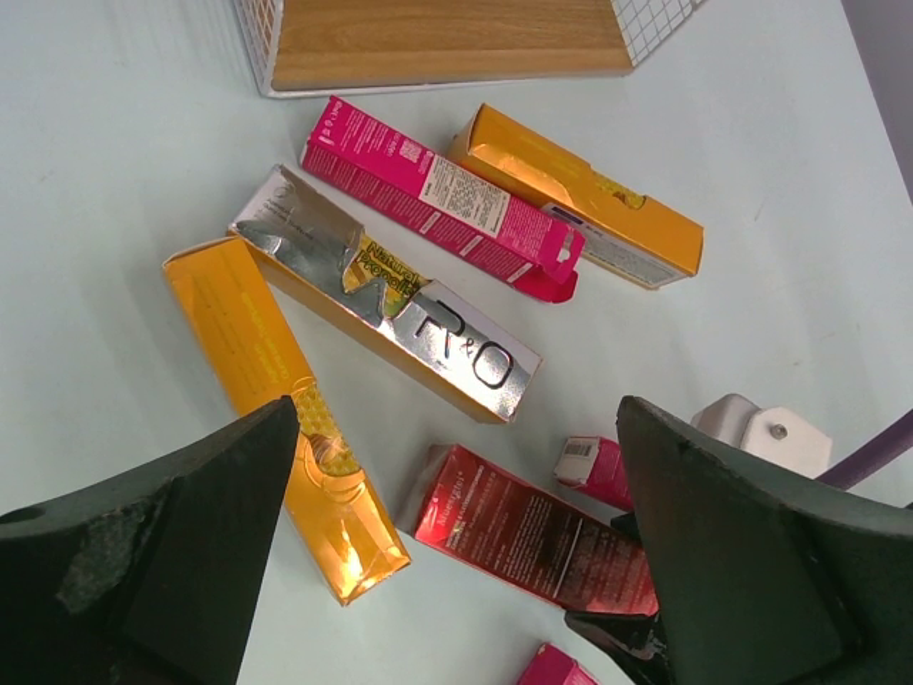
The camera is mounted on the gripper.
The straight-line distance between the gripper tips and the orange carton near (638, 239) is two hundred seventy-three millimetres.
